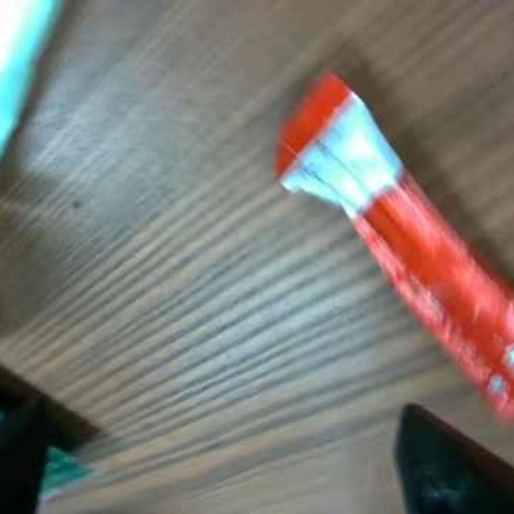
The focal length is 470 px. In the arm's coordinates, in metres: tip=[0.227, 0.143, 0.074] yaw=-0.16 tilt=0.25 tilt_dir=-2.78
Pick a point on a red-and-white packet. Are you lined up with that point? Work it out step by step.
Red-and-white packet: at (339, 163)
Spot straight below the gripper: (278, 225)
Offset right in the image: about 0.018 m
Offset up in the image: about 0.031 m
Image right, in the arm's axes = (cos(yaw), sin(yaw)) = (cos(-0.16), sin(-0.16)) = (0.987, -0.159)
Image up, in the arm's axes = (-sin(yaw), cos(yaw)) = (0.159, 0.987)
Move = offset right * image right + offset up * image up = 0.018 * (0.987, -0.159) + 0.031 * (0.159, 0.987) = (0.023, 0.028) m
Goal = tip + move = (0.227, 0.143) + (0.023, 0.028) = (0.250, 0.171) m
Length of the move = sqrt(0.023^2 + 0.028^2) = 0.036 m
Lined up (within 0.02 m)? 0.036 >= 0.02, so no
